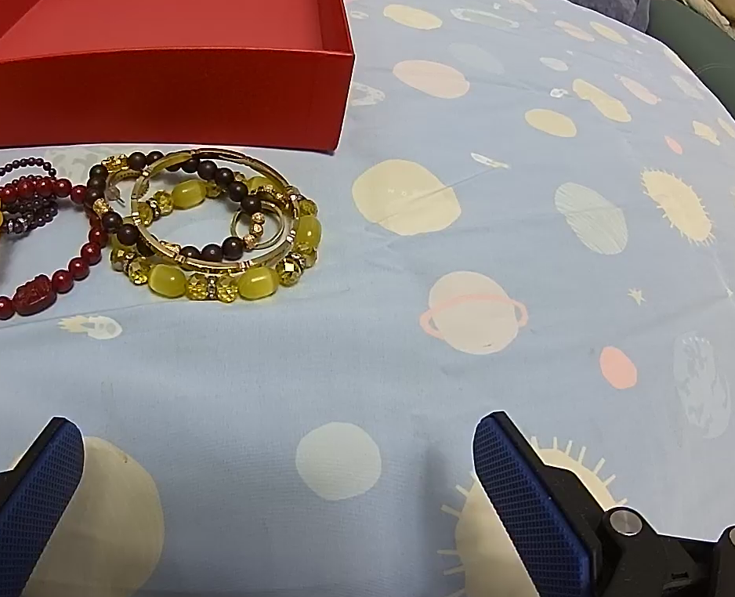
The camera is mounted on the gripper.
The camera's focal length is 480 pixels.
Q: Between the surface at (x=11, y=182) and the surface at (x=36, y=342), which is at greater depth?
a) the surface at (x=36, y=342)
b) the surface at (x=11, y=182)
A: b
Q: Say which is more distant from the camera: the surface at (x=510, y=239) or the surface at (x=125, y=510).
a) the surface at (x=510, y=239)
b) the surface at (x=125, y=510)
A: a
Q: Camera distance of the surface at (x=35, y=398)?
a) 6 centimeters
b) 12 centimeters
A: b
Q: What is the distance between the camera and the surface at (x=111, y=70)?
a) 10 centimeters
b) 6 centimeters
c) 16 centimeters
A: c
